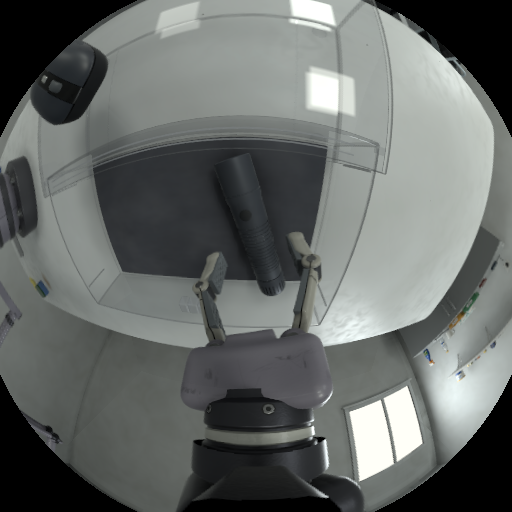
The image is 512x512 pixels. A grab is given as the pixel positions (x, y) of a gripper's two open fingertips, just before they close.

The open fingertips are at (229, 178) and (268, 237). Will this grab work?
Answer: No

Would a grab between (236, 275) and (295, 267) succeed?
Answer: No

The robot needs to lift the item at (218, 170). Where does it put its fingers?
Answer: [[232, 236], [280, 223]]

